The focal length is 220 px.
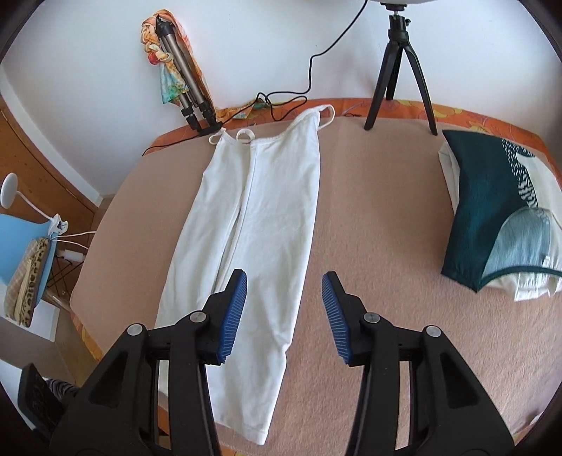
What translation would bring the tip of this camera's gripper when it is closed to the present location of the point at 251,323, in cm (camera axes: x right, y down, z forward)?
(-3.4, 7.3, 8.1)

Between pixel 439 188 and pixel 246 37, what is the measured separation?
17.48 inches

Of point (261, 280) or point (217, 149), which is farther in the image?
point (217, 149)

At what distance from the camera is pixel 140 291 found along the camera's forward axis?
0.919 feet

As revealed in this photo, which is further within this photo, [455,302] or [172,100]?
[172,100]

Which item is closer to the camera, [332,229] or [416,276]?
[416,276]

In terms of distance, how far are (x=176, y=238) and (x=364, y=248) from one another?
273 millimetres

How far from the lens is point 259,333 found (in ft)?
0.661

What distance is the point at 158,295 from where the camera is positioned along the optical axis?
26.6 centimetres

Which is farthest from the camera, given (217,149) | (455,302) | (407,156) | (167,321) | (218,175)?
(217,149)

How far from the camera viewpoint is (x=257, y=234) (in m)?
0.268

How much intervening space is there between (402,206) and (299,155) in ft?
0.513

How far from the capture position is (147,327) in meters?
0.241

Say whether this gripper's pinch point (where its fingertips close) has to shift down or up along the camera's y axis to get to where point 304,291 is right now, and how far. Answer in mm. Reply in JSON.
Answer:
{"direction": "down", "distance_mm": 37}

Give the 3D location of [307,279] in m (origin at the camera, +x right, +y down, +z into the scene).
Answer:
(0.027, 0.062, 0.223)

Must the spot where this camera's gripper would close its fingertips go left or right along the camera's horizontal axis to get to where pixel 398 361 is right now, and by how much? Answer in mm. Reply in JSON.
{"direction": "right", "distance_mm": 36}

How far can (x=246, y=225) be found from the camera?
281 mm

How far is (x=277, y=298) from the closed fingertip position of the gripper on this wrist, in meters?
0.100

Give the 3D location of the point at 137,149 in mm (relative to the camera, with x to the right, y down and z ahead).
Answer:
(-601, -297, 716)

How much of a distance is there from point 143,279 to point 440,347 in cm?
37.3

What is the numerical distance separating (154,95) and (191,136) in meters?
0.204

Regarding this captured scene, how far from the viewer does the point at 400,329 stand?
6.9cm

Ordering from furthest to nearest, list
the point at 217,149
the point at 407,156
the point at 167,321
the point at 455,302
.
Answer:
the point at 217,149 > the point at 407,156 > the point at 167,321 > the point at 455,302

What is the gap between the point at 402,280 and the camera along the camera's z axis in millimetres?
194

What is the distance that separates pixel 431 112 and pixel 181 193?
466mm

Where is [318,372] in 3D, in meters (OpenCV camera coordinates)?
(0.035, 0.146, 0.169)

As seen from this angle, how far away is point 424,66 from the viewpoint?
10.75 inches
